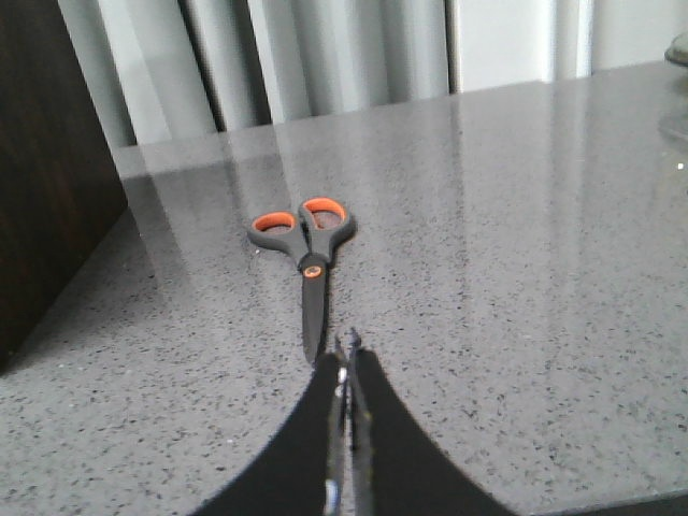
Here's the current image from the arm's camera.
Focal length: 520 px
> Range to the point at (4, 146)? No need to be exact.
Its depth is about 0.31 m.
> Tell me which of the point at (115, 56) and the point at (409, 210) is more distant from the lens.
My answer is the point at (115, 56).
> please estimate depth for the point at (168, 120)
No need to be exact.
0.71 m, roughly.
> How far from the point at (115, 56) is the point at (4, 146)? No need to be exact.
approx 0.41 m
